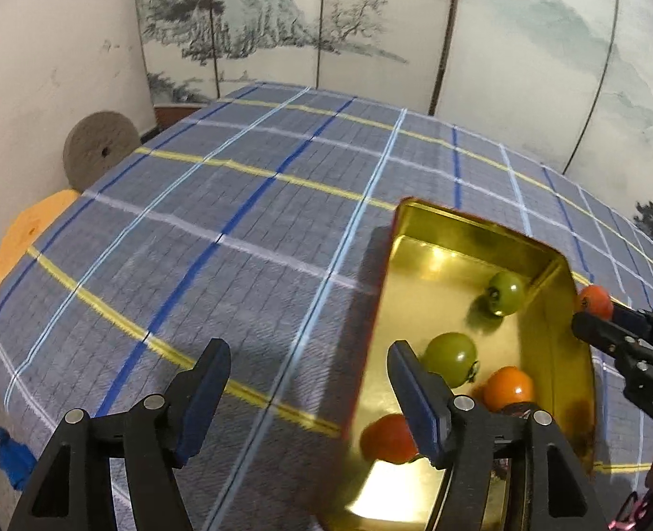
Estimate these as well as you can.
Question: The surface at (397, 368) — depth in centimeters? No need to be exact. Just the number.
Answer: 10

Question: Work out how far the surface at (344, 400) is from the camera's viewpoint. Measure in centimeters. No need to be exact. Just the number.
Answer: 17

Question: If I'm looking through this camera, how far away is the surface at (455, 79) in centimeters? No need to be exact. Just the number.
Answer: 66

